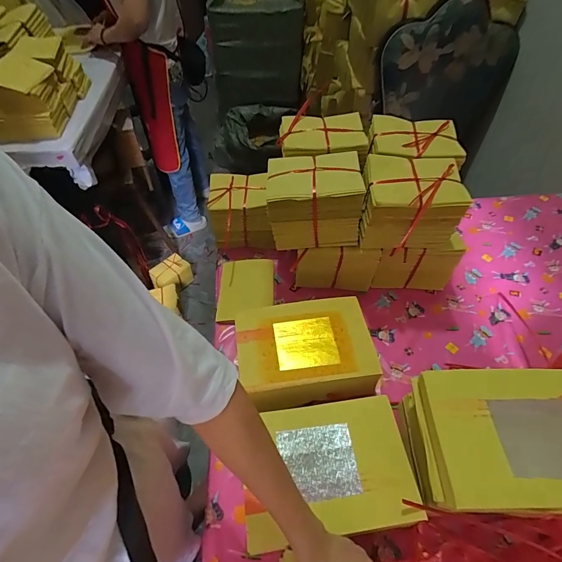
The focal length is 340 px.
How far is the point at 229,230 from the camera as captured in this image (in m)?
0.74

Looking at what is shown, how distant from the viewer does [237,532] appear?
0.48 m

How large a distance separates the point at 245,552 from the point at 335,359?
11.78 inches

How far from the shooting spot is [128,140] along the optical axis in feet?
4.57

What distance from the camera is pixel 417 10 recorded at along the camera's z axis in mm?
1028

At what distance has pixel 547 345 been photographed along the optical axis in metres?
0.66

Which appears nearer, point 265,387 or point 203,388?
point 203,388

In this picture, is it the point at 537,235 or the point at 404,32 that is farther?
the point at 404,32

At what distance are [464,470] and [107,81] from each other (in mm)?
1678

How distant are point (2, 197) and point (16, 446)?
13.6cm

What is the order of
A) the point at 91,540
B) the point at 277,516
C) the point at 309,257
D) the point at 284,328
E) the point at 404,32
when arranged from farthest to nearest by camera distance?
the point at 404,32, the point at 309,257, the point at 284,328, the point at 277,516, the point at 91,540

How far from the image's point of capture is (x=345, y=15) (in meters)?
1.34

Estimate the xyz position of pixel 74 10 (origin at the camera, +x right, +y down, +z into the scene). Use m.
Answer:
(-1.016, -1.333, 1.665)

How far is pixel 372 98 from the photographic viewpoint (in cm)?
125.6

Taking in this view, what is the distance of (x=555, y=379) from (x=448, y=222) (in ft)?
0.91

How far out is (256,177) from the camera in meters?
0.78

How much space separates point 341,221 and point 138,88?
131.2cm

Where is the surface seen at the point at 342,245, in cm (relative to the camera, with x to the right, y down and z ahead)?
(11.7, -6.8, 64.0)

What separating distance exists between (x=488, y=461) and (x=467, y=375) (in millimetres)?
102

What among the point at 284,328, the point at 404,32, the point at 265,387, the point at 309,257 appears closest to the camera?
the point at 265,387

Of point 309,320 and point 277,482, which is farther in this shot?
point 309,320

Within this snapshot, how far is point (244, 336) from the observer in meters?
0.59

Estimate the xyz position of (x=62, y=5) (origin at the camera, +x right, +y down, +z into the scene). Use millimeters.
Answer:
(-1060, -1337, 1640)
